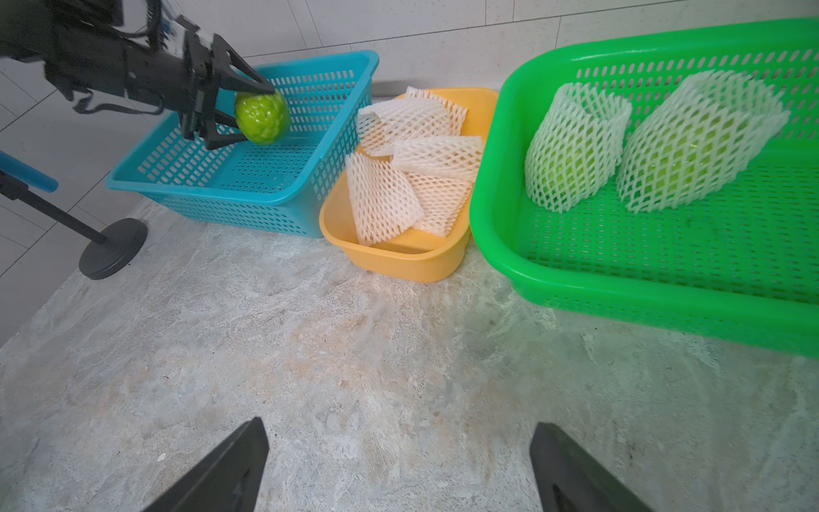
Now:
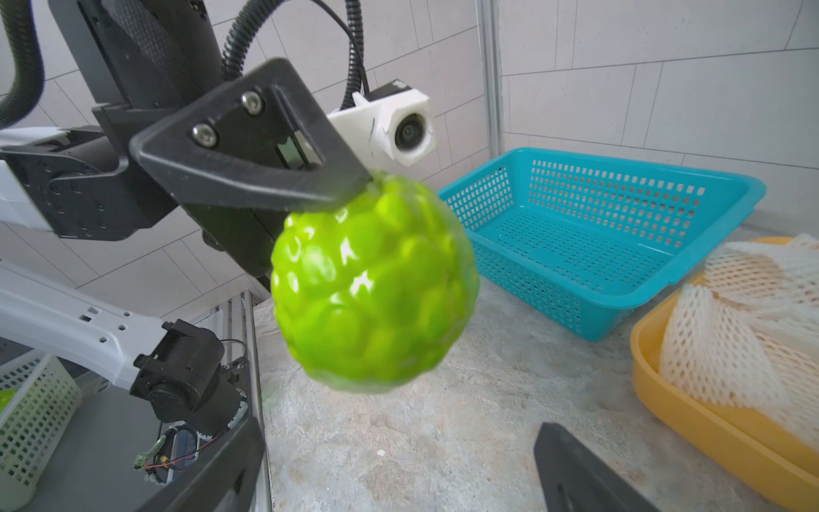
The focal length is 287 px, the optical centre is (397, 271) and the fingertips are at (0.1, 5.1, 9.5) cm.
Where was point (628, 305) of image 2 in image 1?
[291, 194]
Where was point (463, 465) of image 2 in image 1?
[241, 407]
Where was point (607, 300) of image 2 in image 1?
[279, 197]
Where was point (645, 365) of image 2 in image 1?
[329, 236]
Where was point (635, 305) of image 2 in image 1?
[298, 191]
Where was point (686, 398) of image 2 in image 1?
[365, 249]
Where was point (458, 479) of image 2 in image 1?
[239, 422]
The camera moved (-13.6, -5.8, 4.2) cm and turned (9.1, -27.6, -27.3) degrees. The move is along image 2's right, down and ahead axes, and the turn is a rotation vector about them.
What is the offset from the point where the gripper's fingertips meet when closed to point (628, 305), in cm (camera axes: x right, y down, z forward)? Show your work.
Match in image 1: (291, 194)
Lens distortion: small
Without the rotation = (291, 194) rotated by (-9.1, 27.6, 27.3) degrees = (464, 237)
Disparity in x = 464 - 628 = -164 px
Pixels from centre = 464 - 397 = 67 px
Depth = (focal length * move right - pixels from centre * move ahead) / disparity = (287 * (-13.6) - 67 * 4.2) / (-164) = (-3903.2 - 281.4) / (-164) = -4184.6 / (-164) = 25.5 cm
Right of the camera ≈ 20.6 cm
Down from the camera ≈ 2.8 cm
From the fingertips = (right, down, depth) - fingertips = (20.6, 2.8, 25.5) - (0.1, 5.1, 9.5) = (20.5, -2.3, 16.0) cm
If I closed now, would that point be between the fingertips? no
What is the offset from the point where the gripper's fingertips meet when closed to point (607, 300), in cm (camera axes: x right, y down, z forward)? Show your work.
Match in image 1: (279, 197)
Lens distortion: small
Without the rotation = (279, 197) rotated by (-9.1, 27.6, 27.3) degrees = (453, 235)
Disparity in x = 453 - 607 = -154 px
Pixels from centre = 453 - 397 = 56 px
Depth = (focal length * move right - pixels from centre * move ahead) / disparity = (287 * (-13.6) - 56 * 4.2) / (-154) = (-3903.2 - 235.2) / (-154) = -4138.4 / (-154) = 26.9 cm
Right of the camera ≈ 19.8 cm
Down from the camera ≈ 2.6 cm
From the fingertips = (right, down, depth) - fingertips = (19.8, 2.6, 26.9) - (0.1, 5.1, 9.5) = (19.7, -2.5, 17.4) cm
If I closed now, would that point be between the fingertips? no
